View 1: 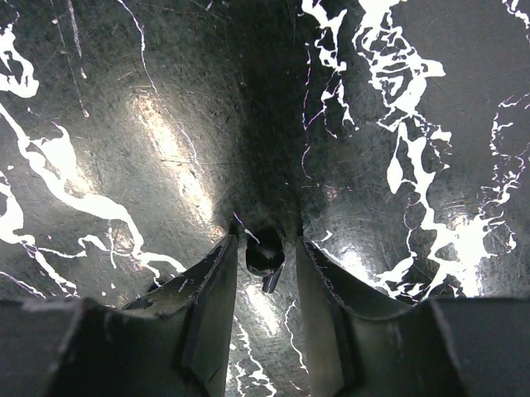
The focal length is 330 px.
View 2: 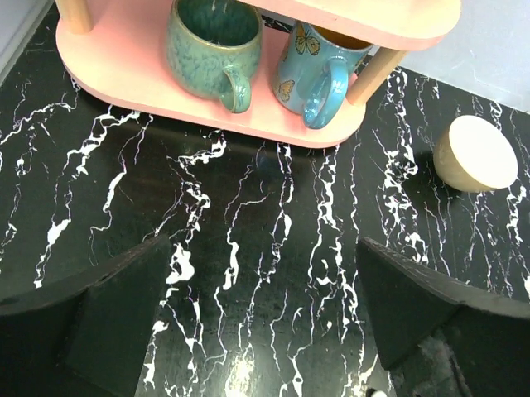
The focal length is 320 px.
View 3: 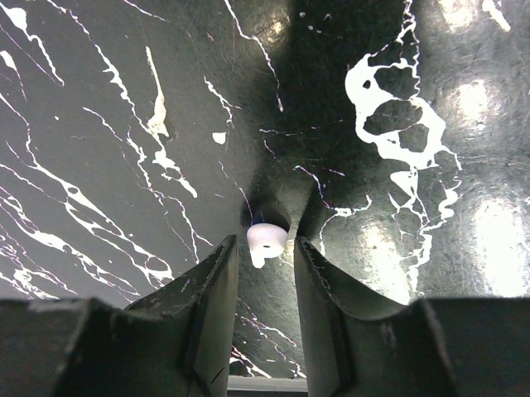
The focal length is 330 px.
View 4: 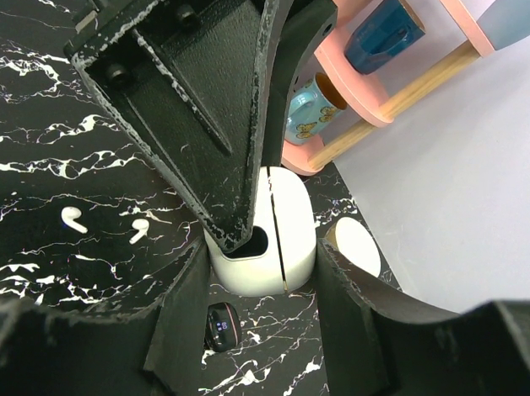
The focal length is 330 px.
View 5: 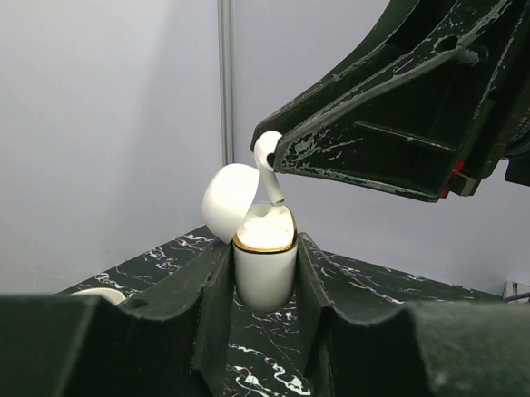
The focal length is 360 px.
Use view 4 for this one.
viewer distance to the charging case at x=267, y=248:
126 millimetres.
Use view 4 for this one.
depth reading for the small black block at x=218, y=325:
371 millimetres.
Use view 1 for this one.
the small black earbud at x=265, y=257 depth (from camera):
152 millimetres.
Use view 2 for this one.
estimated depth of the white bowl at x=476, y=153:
439 millimetres.
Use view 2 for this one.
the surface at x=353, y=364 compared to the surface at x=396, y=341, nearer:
The surface at x=396, y=341.
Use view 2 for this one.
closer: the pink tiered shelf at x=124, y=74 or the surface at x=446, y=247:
The pink tiered shelf at x=124, y=74.
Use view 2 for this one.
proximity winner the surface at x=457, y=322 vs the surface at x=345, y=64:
The surface at x=457, y=322.
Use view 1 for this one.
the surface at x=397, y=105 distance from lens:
122 millimetres.
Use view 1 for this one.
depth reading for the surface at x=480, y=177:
136 millimetres.
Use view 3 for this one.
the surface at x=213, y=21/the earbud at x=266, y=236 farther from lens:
The earbud at x=266, y=236.
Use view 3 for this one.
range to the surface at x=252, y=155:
127 millimetres.
